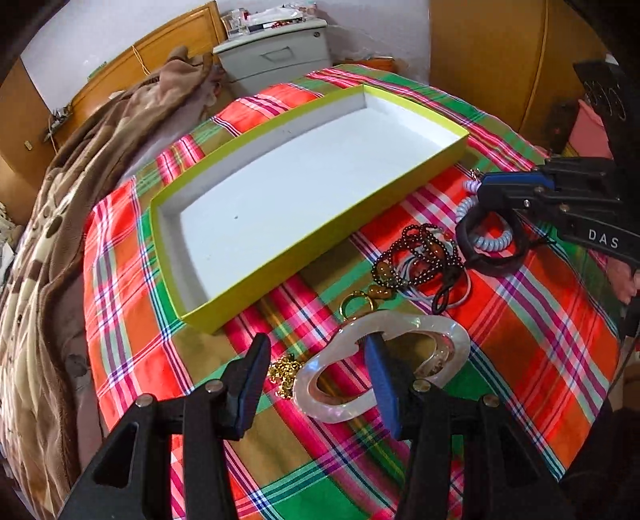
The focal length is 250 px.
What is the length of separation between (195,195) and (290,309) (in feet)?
0.53

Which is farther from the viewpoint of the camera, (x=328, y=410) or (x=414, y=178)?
(x=414, y=178)

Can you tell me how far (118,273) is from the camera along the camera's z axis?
20.5cm

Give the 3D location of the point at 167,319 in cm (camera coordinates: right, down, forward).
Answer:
(-12.1, 3.6, 17.1)

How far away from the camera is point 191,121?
1.675 feet

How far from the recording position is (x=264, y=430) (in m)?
0.13

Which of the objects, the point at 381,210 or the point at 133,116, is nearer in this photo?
the point at 381,210

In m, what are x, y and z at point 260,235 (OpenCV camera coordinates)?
(-0.044, -0.030, 0.186)

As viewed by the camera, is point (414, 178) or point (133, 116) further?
point (133, 116)

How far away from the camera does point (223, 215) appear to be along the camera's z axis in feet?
0.67

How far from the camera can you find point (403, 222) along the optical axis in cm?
17.5

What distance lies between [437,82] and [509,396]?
59.58 inches

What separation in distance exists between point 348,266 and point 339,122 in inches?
7.30

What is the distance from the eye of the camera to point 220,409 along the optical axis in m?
0.07

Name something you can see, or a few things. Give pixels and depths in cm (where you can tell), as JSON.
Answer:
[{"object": "wavy pearly bangle", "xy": [447, 336]}, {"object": "black band", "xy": [491, 266]}, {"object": "empty yellow-green box", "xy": [373, 177], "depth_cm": 19.6}, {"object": "small gold chain", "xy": [286, 370]}, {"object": "dark bead necklace", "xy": [415, 260]}]

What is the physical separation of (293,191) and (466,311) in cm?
16.3

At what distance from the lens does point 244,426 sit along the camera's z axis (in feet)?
0.22

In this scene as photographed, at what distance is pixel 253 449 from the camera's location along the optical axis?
12.1 cm
